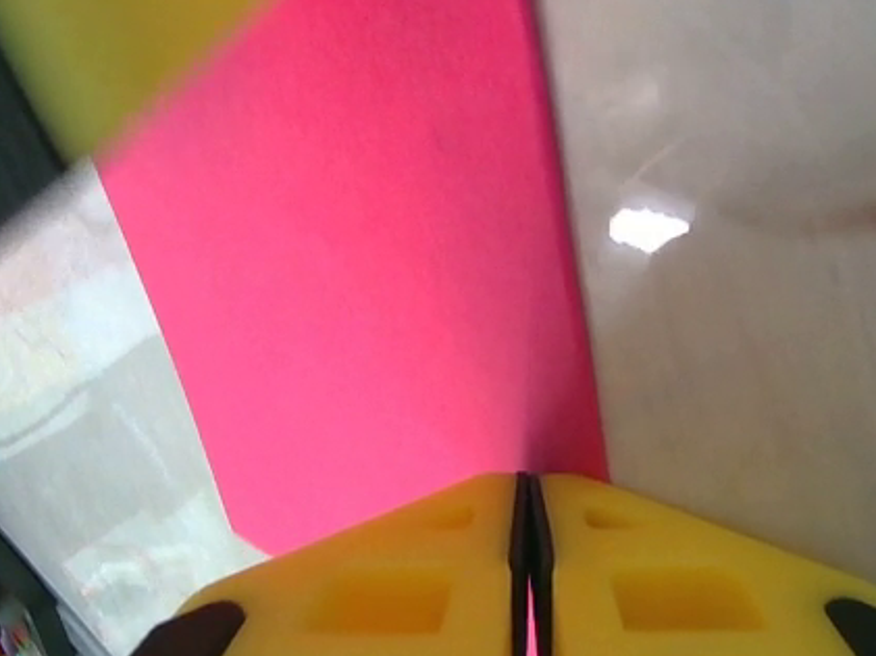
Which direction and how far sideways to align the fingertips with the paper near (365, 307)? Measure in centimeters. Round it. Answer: 2 cm to the left, roughly.
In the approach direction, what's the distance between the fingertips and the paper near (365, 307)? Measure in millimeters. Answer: About 18 mm.
